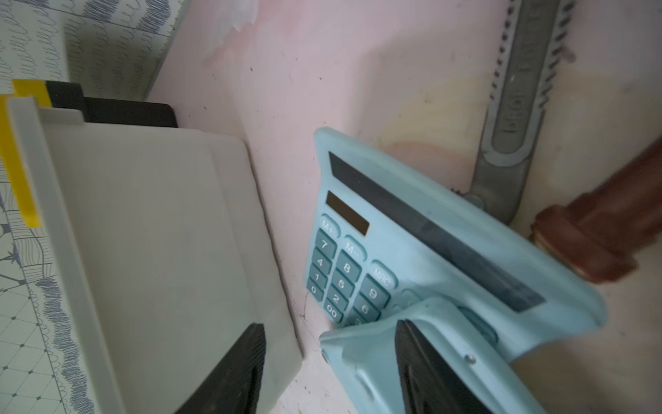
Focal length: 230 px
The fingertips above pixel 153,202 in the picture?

no

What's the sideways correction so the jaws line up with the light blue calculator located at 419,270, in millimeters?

43 millimeters right

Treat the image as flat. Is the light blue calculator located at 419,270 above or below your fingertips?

above

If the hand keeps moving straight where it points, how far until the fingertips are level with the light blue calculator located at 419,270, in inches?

approx. 0.9 inches

